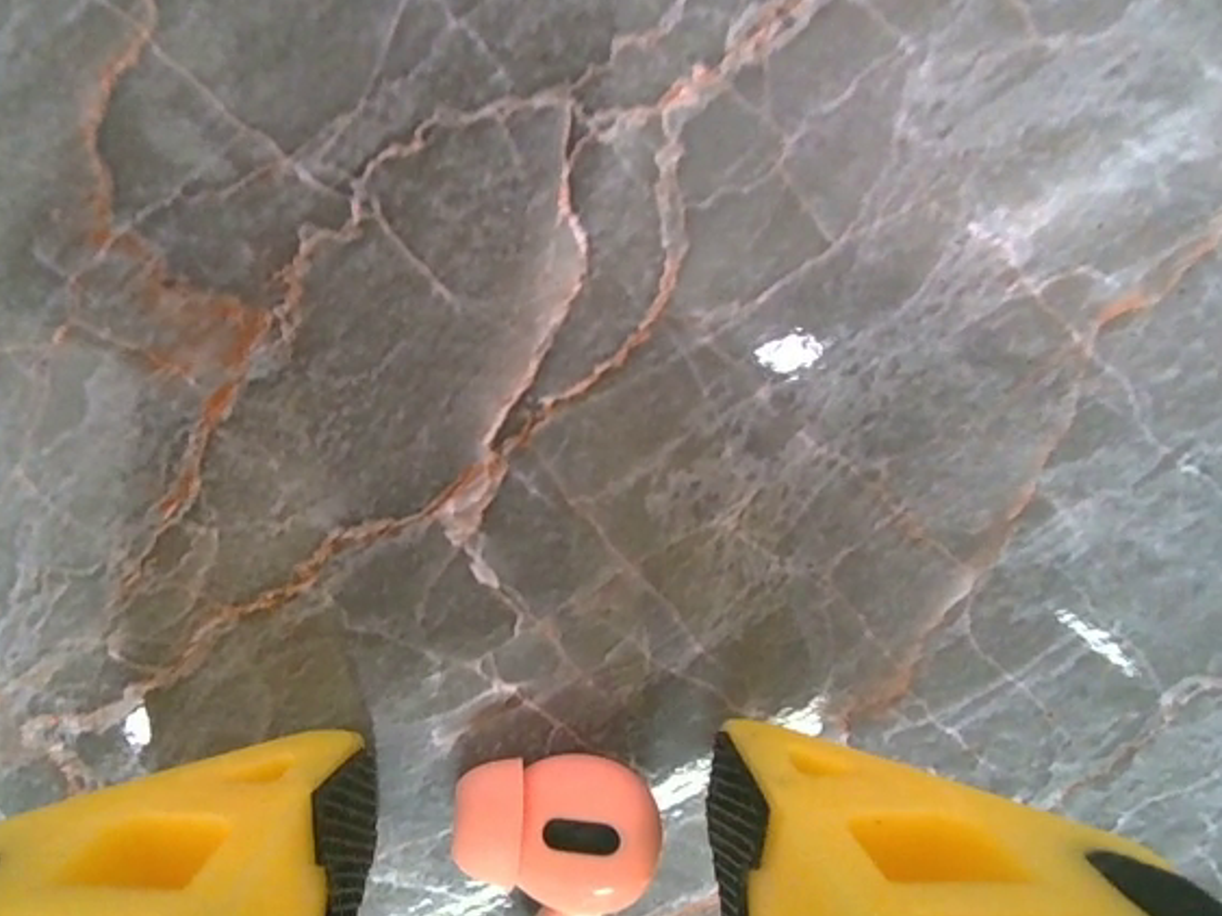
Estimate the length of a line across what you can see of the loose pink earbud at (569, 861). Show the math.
Real size: about 2.1 cm
Endpoints: (454, 861), (656, 861)
Size in the image = 656 - 454 = 202 px
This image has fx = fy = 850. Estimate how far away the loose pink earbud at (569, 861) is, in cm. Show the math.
Depth = focal length * real size / size in the image = 850 * 2.1 / 202 = 8.8 cm
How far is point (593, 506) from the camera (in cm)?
8.3
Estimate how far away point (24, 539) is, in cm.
7.7
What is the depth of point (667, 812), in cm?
9.9
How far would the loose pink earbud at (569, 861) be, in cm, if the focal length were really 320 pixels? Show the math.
Depth = focal length * real size / size in the image = 320 * 2.1 / 202 = 3.3 cm
